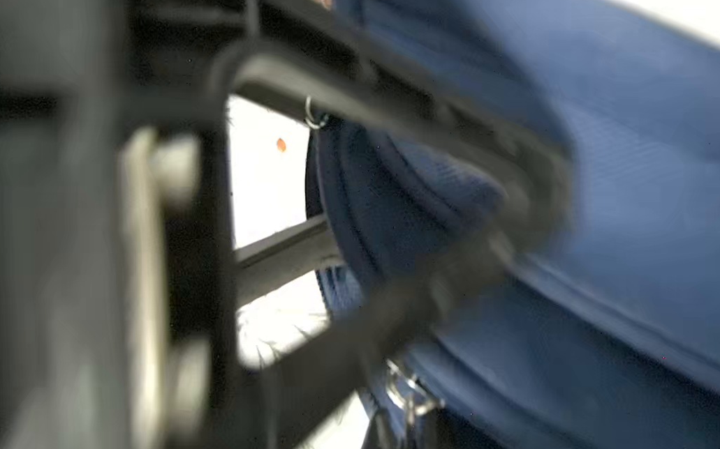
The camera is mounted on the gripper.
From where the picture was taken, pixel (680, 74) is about 6.3 centimeters away.
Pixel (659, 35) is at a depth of 6.2 centimeters.
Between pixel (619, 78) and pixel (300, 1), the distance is 4.9 centimeters.
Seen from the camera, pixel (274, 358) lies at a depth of 6.8 centimeters.
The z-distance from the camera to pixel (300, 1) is 6.2 centimeters.
